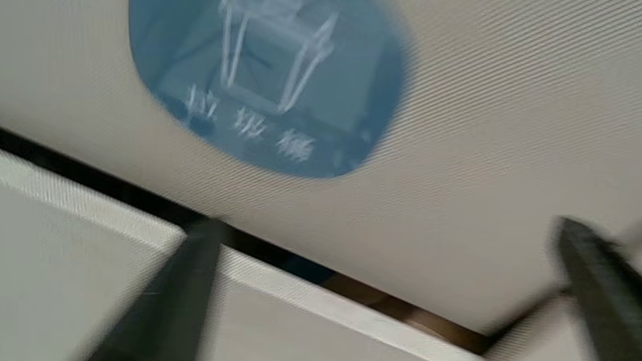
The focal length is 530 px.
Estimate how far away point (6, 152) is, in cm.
22.6
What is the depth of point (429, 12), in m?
0.15
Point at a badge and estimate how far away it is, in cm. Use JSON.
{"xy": [271, 62], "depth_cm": 17.5}
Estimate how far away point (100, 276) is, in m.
0.26
